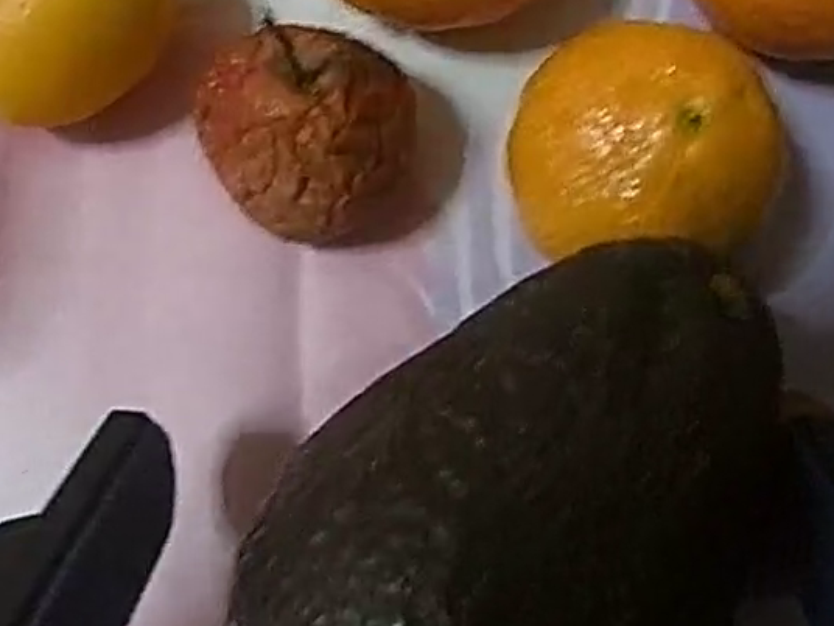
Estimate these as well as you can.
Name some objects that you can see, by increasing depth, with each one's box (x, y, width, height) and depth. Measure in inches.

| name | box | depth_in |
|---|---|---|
| orange citrus fruit | [507, 20, 279, 240] | 5.0 |
| wrinkled red fruit | [193, 23, 222, 221] | 5.0 |

